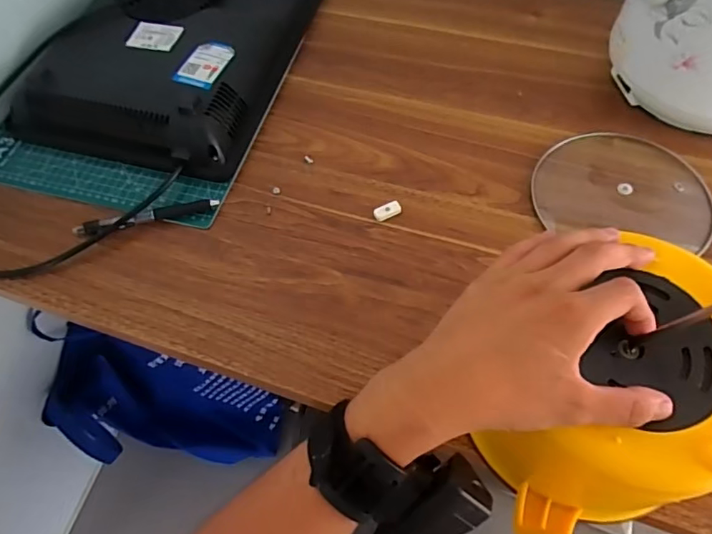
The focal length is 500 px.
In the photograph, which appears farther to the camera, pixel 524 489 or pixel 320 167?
pixel 320 167

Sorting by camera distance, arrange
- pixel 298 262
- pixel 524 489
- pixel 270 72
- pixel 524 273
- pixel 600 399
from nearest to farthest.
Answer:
pixel 600 399 < pixel 524 273 < pixel 524 489 < pixel 298 262 < pixel 270 72

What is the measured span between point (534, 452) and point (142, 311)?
1.105 feet

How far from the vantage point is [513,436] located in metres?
0.35

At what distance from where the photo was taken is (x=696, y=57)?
1.476ft

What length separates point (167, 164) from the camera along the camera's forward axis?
1.695 feet

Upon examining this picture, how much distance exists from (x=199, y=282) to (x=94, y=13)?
37.0 cm

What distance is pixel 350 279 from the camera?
1.483 feet

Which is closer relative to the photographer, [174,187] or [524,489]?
[524,489]

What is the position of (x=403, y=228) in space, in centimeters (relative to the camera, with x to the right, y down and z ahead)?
(4.5, -3.7, 47.8)

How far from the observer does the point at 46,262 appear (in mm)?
467

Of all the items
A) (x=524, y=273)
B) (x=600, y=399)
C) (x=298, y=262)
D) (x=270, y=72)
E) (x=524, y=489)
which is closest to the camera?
(x=600, y=399)

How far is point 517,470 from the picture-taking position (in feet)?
1.16

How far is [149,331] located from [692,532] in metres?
0.43

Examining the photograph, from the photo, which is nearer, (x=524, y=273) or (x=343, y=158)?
(x=524, y=273)

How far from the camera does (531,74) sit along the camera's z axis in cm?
56.6

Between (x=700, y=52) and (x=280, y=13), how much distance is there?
455 mm

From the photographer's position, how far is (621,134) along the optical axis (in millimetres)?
523

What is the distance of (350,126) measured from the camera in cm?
54.3

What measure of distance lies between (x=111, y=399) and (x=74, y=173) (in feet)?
1.69

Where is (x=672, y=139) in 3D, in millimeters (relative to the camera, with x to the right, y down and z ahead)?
(322, -130, 513)

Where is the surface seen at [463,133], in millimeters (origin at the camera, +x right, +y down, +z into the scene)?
(114, -143, 532)

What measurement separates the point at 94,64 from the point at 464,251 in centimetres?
44.5
